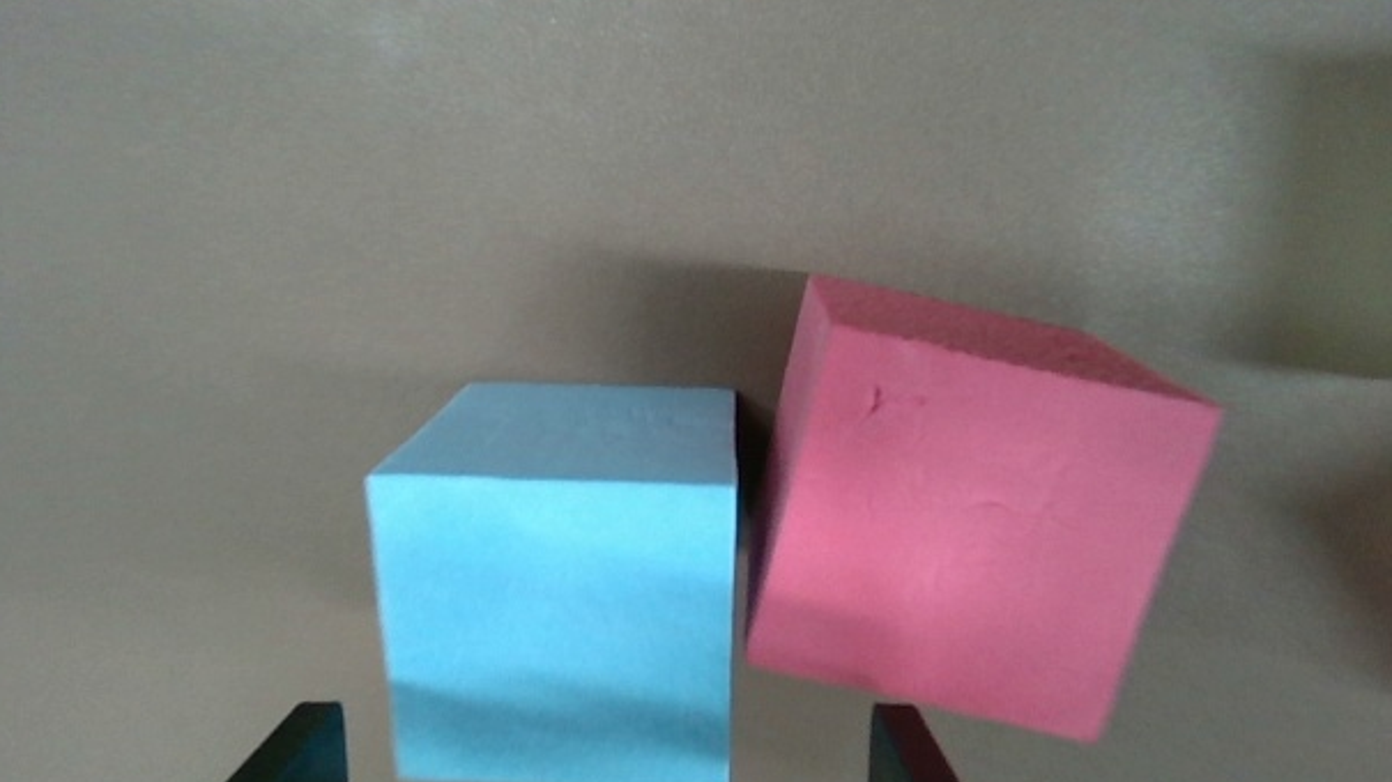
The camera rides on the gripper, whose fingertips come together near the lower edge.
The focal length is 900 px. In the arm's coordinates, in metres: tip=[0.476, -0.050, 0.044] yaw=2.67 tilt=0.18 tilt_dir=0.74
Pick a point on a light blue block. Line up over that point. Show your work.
Light blue block: pixel (562, 587)
Where the gripper would land: (607, 753)
Gap right in the image ≈ -0.006 m
Gap up in the image ≈ 0.038 m
Image right, in the arm's axes = (cos(yaw), sin(yaw)) = (cos(2.67), sin(2.67)) = (-0.891, 0.454)
Image up, in the arm's axes = (-sin(yaw), cos(yaw)) = (-0.454, -0.891)
Move = gap right × image right + gap up × image up = -0.006 × (-0.891, 0.454) + 0.038 × (-0.454, -0.891) = (-0.012, -0.037) m
Target = tip + move = (0.476, -0.050) + (-0.012, -0.037) = (0.464, -0.087) m
Distance to move = √((-0.012)² + (-0.037)²) = 0.039 m
Lined up already (within 0.02 m)? 0.039 ≥ 0.02, so no
